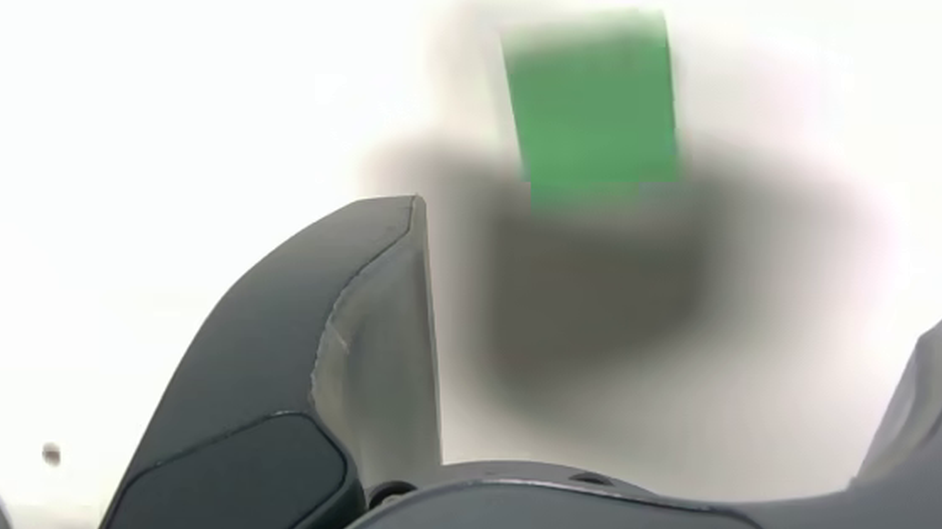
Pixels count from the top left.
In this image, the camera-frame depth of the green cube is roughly 17 cm.
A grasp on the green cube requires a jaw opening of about 4 cm.
